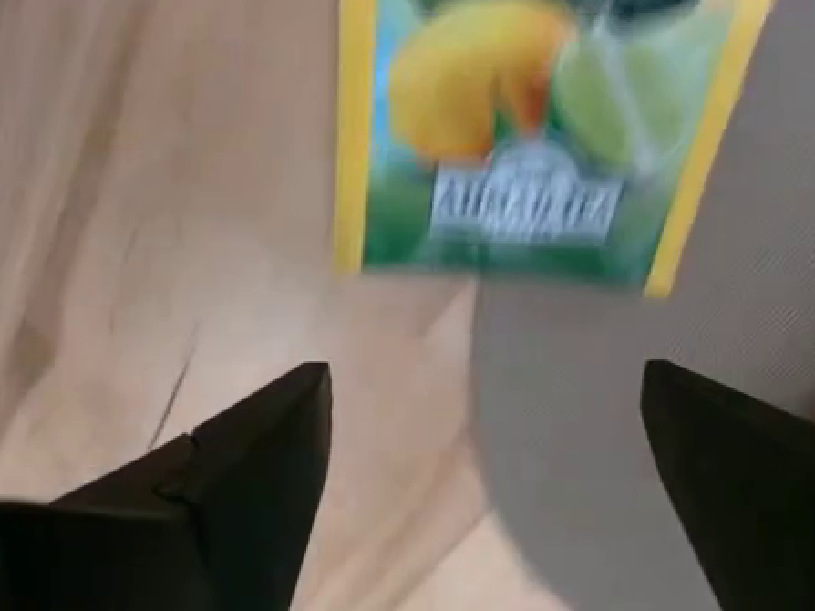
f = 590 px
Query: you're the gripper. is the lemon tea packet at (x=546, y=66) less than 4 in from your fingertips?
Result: Yep
